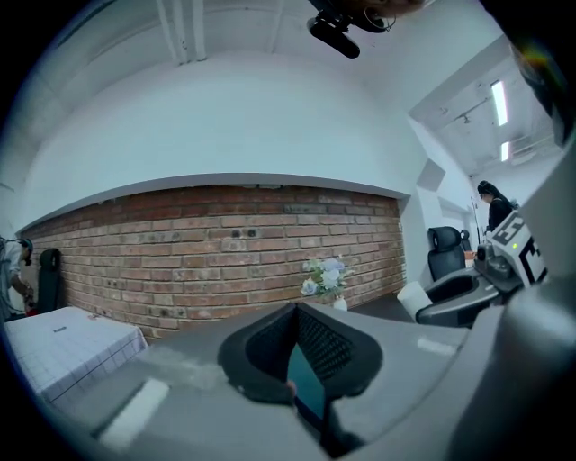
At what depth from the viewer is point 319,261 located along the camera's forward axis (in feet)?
1.825

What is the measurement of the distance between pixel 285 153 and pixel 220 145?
10.99 inches

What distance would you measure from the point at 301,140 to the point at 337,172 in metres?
0.225

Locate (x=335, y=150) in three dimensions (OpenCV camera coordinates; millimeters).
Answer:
(224, -410, 602)

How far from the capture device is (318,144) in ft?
1.906

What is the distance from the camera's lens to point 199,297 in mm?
489

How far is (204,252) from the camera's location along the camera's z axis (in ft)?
1.728

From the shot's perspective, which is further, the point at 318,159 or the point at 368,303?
the point at 368,303

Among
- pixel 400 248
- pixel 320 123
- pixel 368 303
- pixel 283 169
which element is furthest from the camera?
pixel 400 248

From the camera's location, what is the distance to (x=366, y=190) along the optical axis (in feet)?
2.317

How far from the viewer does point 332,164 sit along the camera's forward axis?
58.7 centimetres

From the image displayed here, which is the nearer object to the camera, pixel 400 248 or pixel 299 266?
pixel 299 266

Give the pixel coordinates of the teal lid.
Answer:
[301,387]

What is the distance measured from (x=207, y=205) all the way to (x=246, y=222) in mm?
198

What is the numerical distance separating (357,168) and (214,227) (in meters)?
0.753

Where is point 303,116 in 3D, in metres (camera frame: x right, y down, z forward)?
(0.070, -0.614, 0.588)

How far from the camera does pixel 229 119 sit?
1.620 feet

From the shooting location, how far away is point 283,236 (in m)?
0.625
